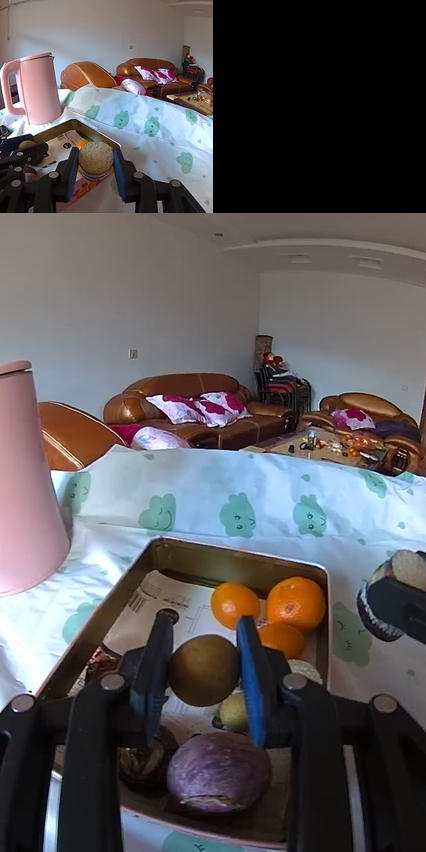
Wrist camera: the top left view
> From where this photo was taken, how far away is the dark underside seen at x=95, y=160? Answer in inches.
4.0 inches.
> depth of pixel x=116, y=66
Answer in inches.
It's roughly 107.8 inches from the lens.
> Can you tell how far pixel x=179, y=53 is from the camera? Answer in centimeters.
About 354.6 centimeters from the camera.
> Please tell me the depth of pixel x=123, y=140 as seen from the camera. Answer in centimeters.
Approximately 30.2 centimeters.
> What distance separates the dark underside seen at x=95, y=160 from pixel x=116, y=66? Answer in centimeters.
roughly 280.7 centimeters
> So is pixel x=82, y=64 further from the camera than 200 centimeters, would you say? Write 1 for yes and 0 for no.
0
